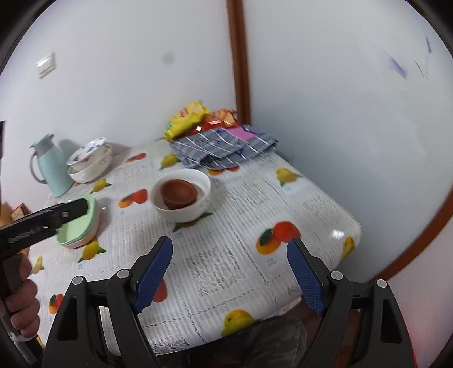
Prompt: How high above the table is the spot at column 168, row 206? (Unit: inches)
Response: 1.6

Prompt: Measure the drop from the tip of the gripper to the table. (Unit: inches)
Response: 5.7

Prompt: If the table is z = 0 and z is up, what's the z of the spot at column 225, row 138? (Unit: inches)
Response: 1.2

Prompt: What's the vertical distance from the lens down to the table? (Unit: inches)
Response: 10.2

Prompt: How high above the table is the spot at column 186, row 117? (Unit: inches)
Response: 3.3

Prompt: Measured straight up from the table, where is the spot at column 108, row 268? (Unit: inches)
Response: 0.0

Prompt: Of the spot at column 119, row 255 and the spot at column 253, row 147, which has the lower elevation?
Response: spot at column 119, row 255

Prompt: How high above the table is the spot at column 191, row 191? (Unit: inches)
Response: 1.5

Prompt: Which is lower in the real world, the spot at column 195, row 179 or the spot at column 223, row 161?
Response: spot at column 223, row 161

